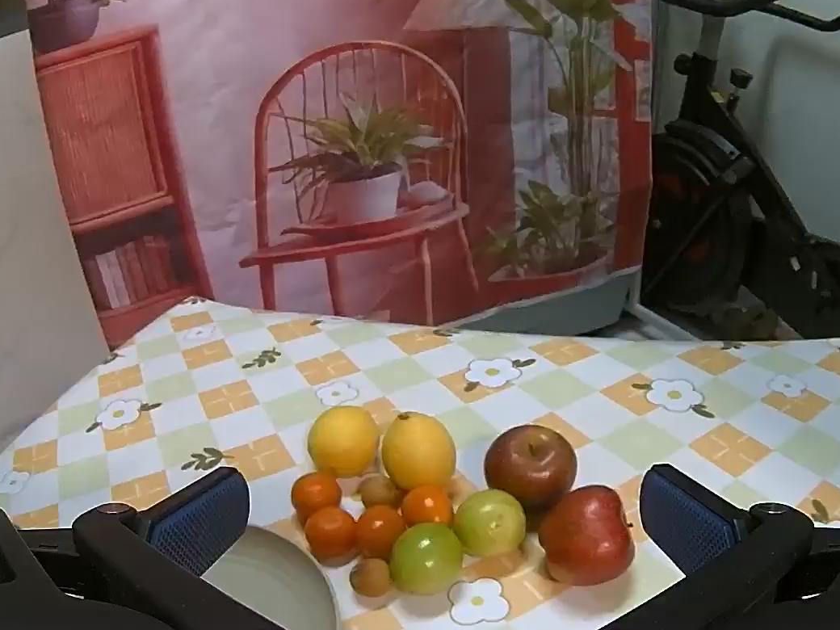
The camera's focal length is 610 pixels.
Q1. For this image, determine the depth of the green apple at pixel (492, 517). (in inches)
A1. Roughly 14.6 inches from the viewpoint.

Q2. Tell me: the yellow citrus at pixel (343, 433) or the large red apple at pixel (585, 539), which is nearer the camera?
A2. It looks like the large red apple is nearer.

